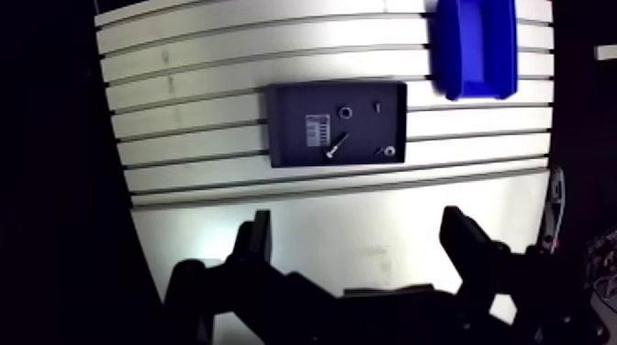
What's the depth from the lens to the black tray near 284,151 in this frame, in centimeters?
55.4 centimeters
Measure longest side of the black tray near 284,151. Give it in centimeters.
21.2 centimeters
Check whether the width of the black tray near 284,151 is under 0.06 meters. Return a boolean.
false
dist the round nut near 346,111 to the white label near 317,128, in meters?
0.053 meters
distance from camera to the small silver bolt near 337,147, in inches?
21.4 inches
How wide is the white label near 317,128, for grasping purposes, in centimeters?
3.7 centimeters
